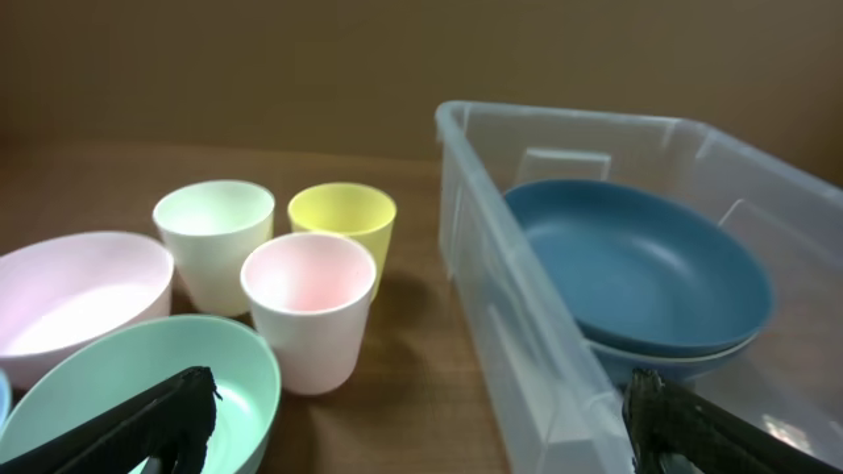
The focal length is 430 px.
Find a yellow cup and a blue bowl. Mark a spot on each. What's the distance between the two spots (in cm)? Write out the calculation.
Yellow cup: pixel (349, 210), depth ≈ 34.6 cm
Blue bowl: pixel (663, 285), depth ≈ 35.8 cm
Difference across the image ≈ 26.9 cm
Depth difference = 35.8 − 34.6 = 1.2 cm
Total distance = √(difference across the image² + depth difference²) = √(26.9² + 1.2²) = 26.9 cm
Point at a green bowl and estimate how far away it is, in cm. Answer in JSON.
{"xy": [156, 348], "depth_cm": 25.2}
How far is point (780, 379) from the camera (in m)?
0.33
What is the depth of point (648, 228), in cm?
38.6
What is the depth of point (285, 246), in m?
0.27
